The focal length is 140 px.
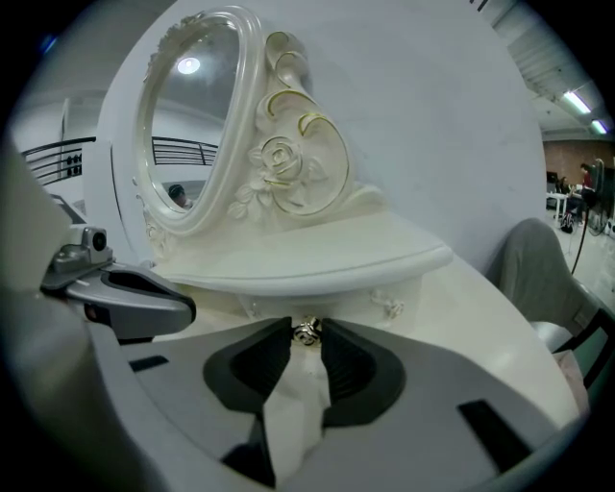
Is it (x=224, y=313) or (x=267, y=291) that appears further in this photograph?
(x=224, y=313)

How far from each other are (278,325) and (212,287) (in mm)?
68

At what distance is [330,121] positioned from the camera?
5.57 inches

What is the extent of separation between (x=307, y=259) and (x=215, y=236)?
0.845 feet

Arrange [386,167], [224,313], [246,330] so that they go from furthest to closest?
[224,313] > [386,167] > [246,330]

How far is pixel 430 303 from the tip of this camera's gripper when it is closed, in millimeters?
143

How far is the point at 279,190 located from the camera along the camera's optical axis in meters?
0.192

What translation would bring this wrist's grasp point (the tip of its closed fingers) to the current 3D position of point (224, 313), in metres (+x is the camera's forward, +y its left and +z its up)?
(0.095, 0.131, -0.056)

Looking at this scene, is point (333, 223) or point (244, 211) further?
point (244, 211)

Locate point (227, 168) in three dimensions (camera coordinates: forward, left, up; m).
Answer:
(0.191, 0.128, 0.120)

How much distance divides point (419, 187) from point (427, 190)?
14mm

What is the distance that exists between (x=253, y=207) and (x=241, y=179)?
4.9cm

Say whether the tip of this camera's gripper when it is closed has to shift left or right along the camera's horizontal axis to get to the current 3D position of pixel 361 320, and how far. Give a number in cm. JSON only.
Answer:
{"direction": "right", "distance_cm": 5.1}

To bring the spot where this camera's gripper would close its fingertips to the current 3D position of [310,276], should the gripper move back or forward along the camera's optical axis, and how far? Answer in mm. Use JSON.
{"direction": "back", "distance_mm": 31}

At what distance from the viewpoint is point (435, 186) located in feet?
0.553

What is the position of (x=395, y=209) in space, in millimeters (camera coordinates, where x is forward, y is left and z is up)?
(195, -128, 56)

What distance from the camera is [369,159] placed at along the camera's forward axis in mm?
182

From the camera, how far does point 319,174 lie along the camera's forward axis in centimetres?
17.6

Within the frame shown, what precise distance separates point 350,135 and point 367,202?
4.11 inches

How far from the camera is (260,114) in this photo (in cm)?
15.6

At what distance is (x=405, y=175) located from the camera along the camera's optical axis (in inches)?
6.94

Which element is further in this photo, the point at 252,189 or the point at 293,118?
the point at 252,189

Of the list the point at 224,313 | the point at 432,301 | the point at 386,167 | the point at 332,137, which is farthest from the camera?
the point at 224,313

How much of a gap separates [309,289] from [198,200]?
0.927 ft

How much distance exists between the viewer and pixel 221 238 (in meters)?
0.264

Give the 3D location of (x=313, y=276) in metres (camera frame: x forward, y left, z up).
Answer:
(0.075, -0.002, -0.016)

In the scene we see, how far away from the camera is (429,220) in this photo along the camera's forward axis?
187 mm
